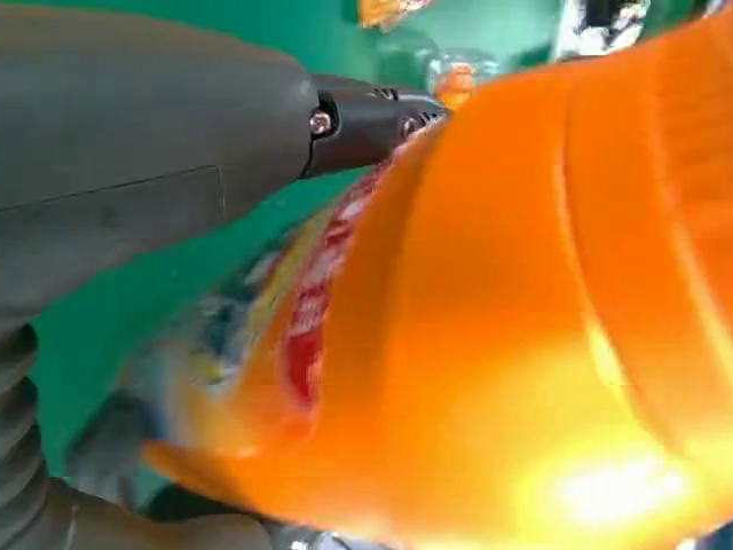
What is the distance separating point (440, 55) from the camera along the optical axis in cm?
51.9

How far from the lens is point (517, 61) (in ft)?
2.22

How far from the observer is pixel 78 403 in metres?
0.32

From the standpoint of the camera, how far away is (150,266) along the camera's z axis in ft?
1.08

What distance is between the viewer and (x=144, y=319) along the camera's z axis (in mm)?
340

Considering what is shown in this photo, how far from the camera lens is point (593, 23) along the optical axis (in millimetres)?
748

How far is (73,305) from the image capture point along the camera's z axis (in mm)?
293
